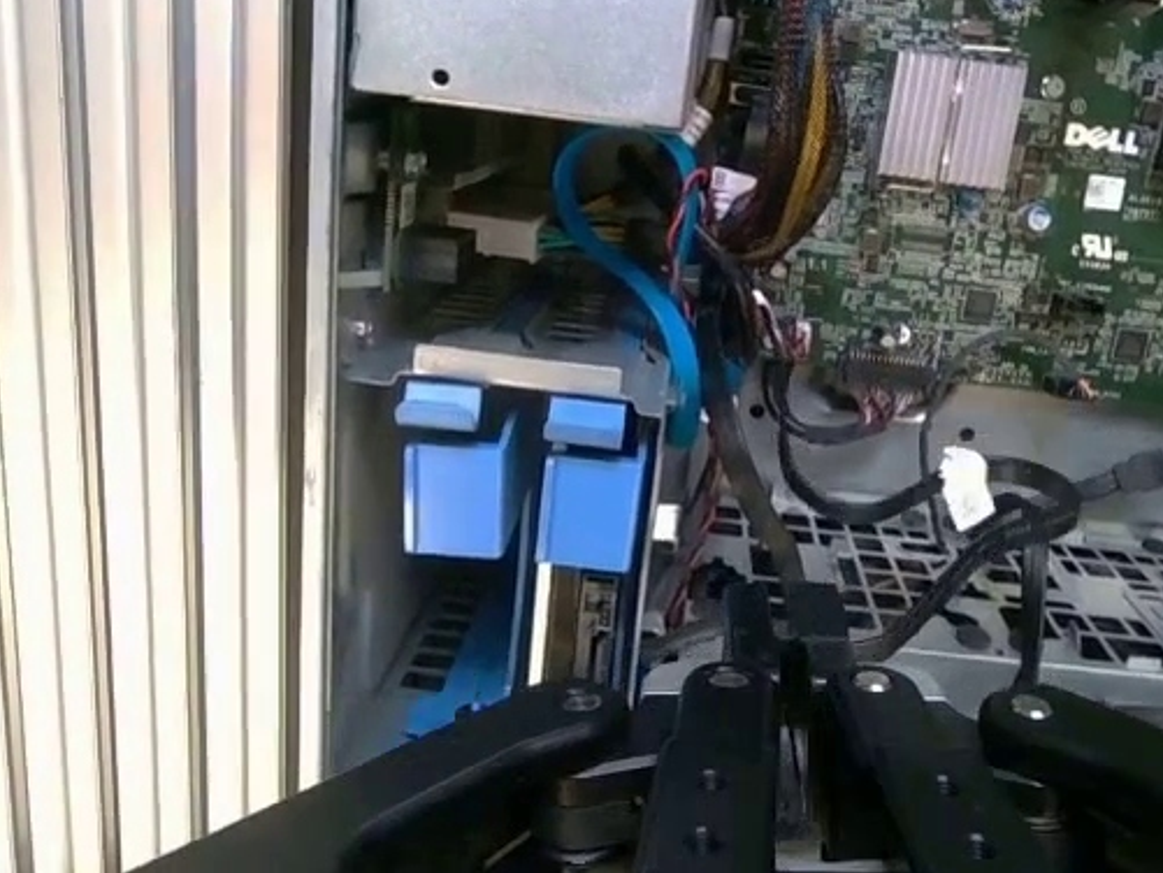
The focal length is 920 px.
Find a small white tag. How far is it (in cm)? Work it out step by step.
Pixel: (962, 470)
Edge pixels: (959, 450), (972, 525)
Size in pixels = sqrt((972 - 959)**2 + (525 - 450)**2) = 76 px
Physical size ~ 2.6 cm
Depth = focal length * physical size / size in pixels = 920 * 2.6 / 76 = 31.5 cm
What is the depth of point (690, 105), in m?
0.181
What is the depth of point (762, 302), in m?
0.269
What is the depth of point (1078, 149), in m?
0.312
